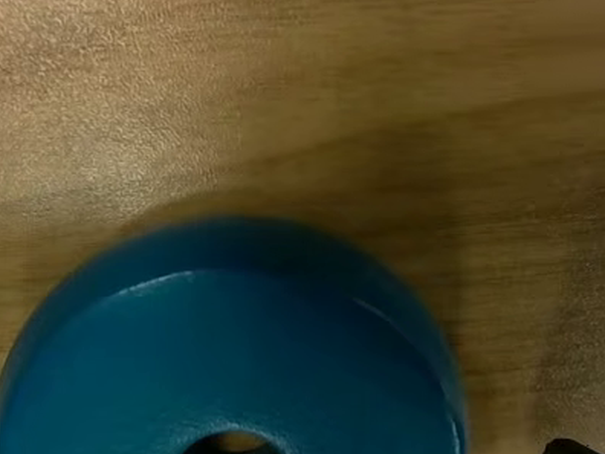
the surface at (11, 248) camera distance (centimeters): 8.3
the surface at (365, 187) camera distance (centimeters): 8.7
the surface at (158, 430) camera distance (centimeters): 7.1
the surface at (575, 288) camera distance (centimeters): 9.4
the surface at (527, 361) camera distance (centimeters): 9.7
